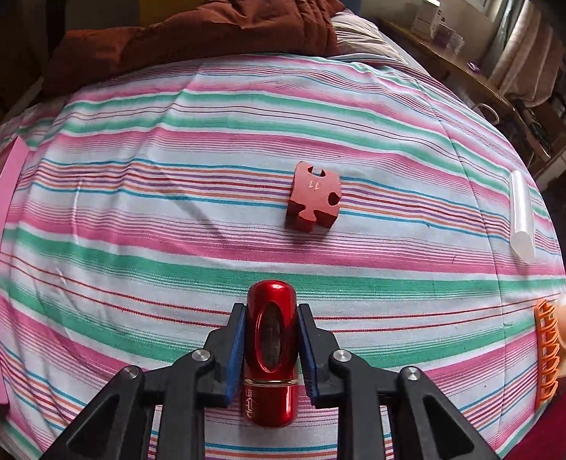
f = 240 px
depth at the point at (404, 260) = 14.7 centimetres
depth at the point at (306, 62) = 26.5 centimetres
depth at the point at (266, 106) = 20.5 centimetres
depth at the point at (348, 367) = 6.9 centimetres
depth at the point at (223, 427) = 8.7 centimetres
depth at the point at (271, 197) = 15.8 centimetres
